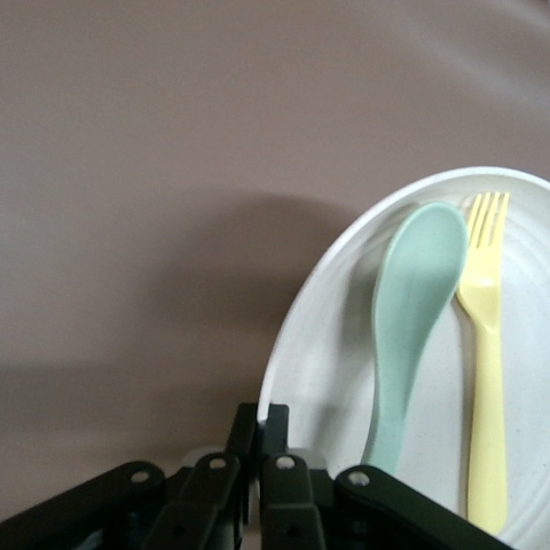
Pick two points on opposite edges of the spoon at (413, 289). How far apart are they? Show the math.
True size ≈ 8.1 cm
Edge pixels: (371, 419), (443, 202)
Apparent size = sqrt((443 - 371)^2 + (419 - 202)^2) = 229 px
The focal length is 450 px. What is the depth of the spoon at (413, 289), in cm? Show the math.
Depth = focal length * true size / apparent size = 450 * 8.1 / 229 = 15.9 cm
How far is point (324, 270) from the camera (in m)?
0.144
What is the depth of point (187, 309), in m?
0.248
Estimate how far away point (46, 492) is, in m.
0.227
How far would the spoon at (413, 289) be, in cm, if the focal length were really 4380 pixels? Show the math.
Depth = focal length * true size / apparent size = 4380 * 8.1 / 229 = 154.9 cm
